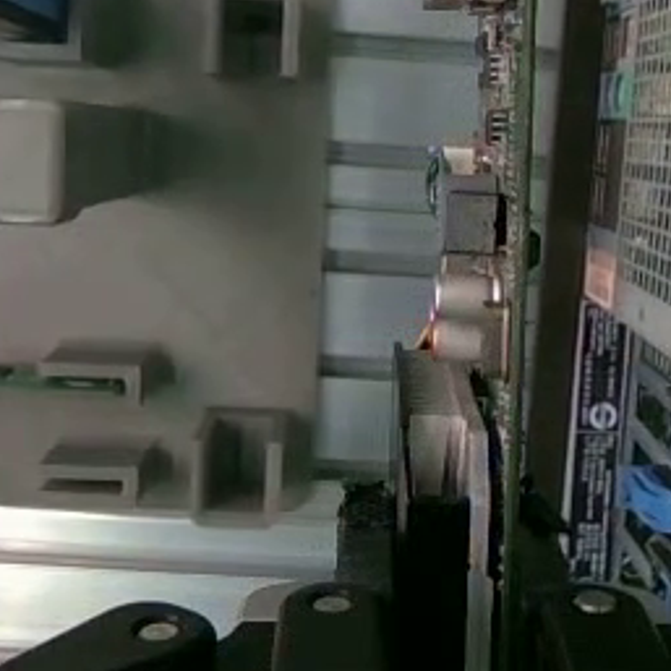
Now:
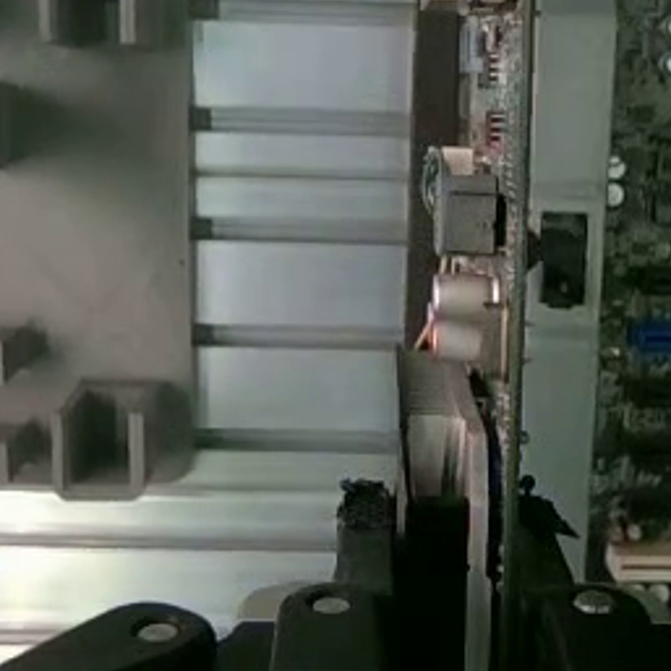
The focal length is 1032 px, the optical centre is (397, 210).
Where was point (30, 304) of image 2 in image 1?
[156, 329]
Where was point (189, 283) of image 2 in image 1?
[318, 314]
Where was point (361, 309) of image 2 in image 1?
hidden
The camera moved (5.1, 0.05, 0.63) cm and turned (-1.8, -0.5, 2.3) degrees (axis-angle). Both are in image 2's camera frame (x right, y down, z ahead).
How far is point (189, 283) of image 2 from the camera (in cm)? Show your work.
Same point in image 1: (318, 314)
Lens distortion: small
With the camera's turn undone = (318, 314) rotated by (1.8, 0.5, -2.3) degrees = (331, 284)
Parallax in x = 331 - 189 = 142 px
Pixels from centre = 331 - 397 = -66 px
Depth = (focal length · move right - pixels from centre · move ahead) / parallax = (1032 · 5.1 - (-66) · 0.63) / 142 = (5263.2 - (-41.58)) / 142 = 5304.78 / 142 = 37.4 cm
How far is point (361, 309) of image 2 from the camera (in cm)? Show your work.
Same point in image 1: hidden, so can't triangulate
Depth by eye ≈ 37.8 cm
